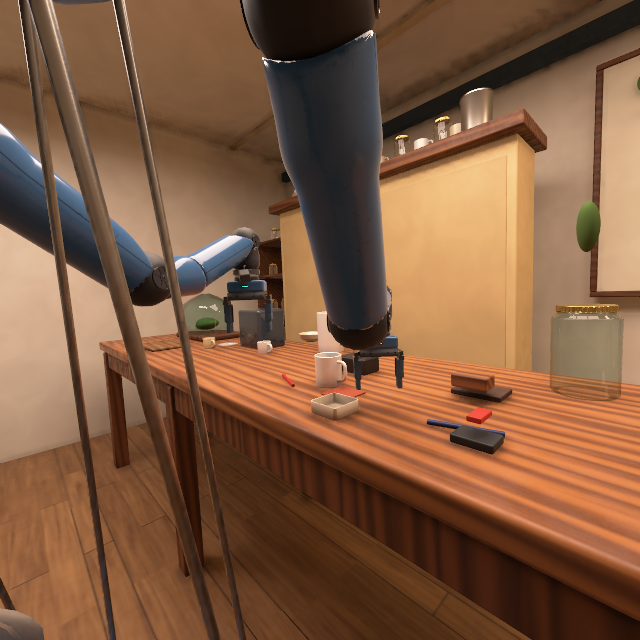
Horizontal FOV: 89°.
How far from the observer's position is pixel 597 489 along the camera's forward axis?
0.469 m

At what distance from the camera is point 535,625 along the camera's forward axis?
1.403 ft

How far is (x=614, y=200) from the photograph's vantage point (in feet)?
6.492

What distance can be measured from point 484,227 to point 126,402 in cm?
339.7

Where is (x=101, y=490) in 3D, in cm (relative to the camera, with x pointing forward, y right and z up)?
(213.1, -144.4, -112.7)

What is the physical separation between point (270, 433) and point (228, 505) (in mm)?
1439

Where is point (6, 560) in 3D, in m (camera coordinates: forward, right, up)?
(1.578, -1.534, -1.177)

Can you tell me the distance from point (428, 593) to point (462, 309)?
1448 millimetres

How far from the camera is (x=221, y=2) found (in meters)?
1.934

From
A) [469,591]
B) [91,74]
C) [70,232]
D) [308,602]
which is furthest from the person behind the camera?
[91,74]

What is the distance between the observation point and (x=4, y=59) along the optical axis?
2312mm

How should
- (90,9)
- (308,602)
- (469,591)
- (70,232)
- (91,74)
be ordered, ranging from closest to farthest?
(70,232) → (469,591) → (308,602) → (90,9) → (91,74)

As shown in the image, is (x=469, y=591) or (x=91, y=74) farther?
(x=91, y=74)

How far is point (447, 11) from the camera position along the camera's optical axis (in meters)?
2.062

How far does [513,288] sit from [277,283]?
9.548 feet

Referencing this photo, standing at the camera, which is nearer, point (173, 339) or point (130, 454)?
point (173, 339)

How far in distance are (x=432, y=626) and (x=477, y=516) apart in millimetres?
1146

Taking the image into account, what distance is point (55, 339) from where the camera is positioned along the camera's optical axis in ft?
9.060

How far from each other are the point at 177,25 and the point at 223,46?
30.8cm

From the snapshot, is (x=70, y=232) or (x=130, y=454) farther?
(x=130, y=454)

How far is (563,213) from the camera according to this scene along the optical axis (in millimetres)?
2257

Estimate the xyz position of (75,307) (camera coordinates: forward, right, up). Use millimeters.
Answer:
(2849, -2161, 110)

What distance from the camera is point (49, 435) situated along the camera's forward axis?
9.038ft
